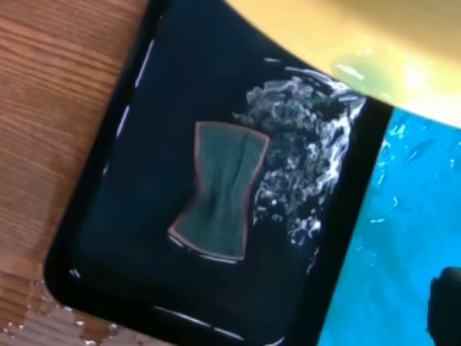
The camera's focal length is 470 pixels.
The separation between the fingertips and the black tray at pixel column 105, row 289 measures 267 mm.
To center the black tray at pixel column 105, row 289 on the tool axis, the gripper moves 72 mm left and 184 mm down.
